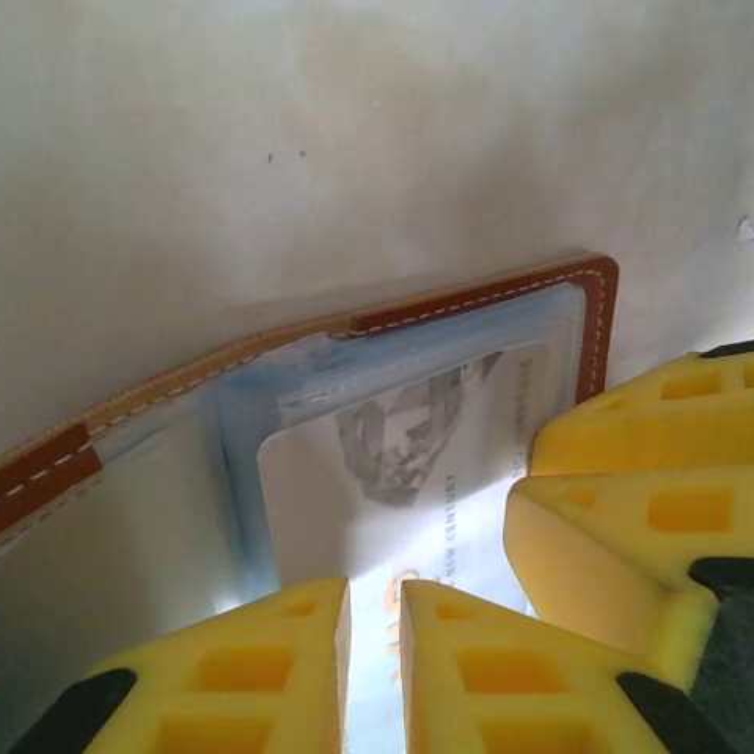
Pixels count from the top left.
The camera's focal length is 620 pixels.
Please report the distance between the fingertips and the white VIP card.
1.8 cm

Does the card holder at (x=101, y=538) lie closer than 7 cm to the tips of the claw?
Yep

